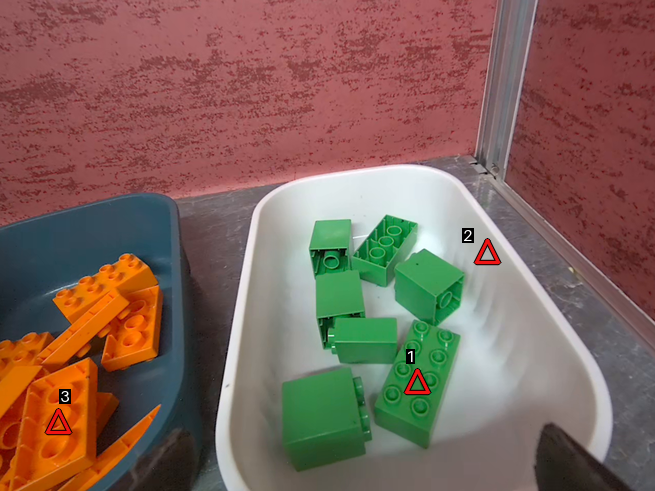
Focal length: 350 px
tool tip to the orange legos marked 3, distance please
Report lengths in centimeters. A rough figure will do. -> 20 centimeters
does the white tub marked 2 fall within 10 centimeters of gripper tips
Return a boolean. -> false
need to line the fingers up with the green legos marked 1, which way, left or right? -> right
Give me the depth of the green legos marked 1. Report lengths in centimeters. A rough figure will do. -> 20 centimeters
